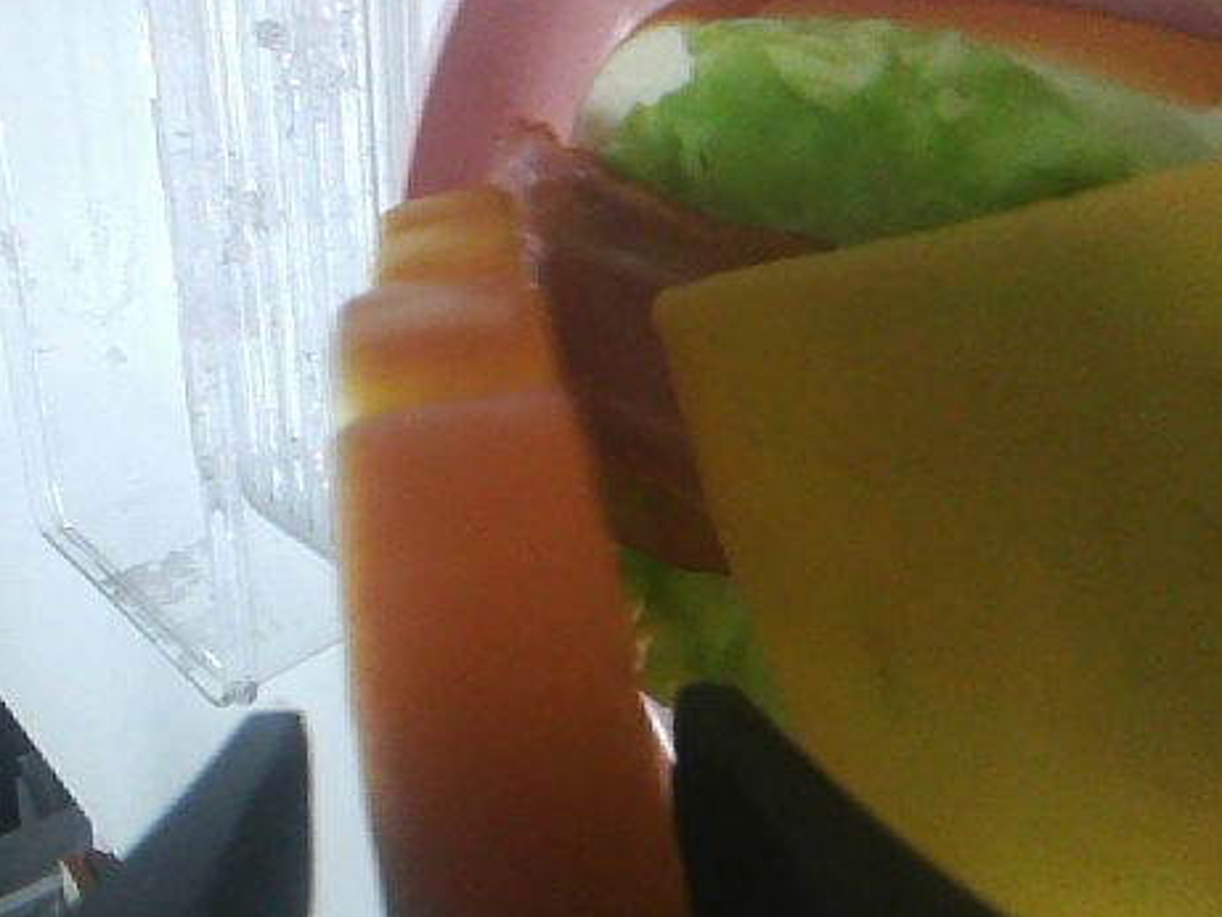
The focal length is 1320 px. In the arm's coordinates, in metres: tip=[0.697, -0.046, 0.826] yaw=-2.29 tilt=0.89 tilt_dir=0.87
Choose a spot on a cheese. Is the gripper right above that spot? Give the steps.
Cheese: pixel (974, 549)
Where the gripper would land: (864, 595)
Gap right in the image: about 0.013 m
Gap up in the image: about 0.011 m
Image right, in the arm's axes = (cos(yaw), sin(yaw)) = (cos(-2.29), sin(-2.29)) = (-0.659, -0.752)
Image up, in the arm's axes = (-sin(yaw), cos(yaw)) = (0.752, -0.659)
Move = gap right * image right + gap up * image up = 0.013 * (-0.659, -0.752) + 0.011 * (0.752, -0.659) = (0.000, -0.017) m
New position = tip + move = (0.697, -0.046) + (0.000, -0.017) = (0.697, -0.063) m
Length of the move = sqrt(0.000^2 + (-0.017)^2) = 0.017 m
Lined up (within 0.02 m)? 0.017 < 0.02, so yes
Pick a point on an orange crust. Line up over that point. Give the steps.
Orange crust: pixel (510, 817)
Where the gripper would land: (864, 595)
Gap right in the image: about 0.018 m (measured parallel to the ground, though from here the point appears left of the landing spot)
Gap up in the image: about 0.013 m (measured parallel to the ground, though from here the point appears below the landing spot)
Image right, in the arm's axes = (cos(yaw), sin(yaw)) = (cos(-2.29), sin(-2.29)) = (-0.659, -0.752)
Image up, in the arm's axes = (-sin(yaw), cos(yaw)) = (0.752, -0.659)
Move = gap right * image right + gap up * image up = 0.018 * (-0.659, -0.752) + 0.013 * (0.752, -0.659) = (-0.002, -0.022) m
New position = tip + move = (0.697, -0.046) + (-0.002, -0.022) = (0.695, -0.068) m
Length of the move = sqrt((-0.002)^2 + (-0.022)^2) = 0.022 m
Already lined up (within 0.02 m)? 0.022 >= 0.02, so no
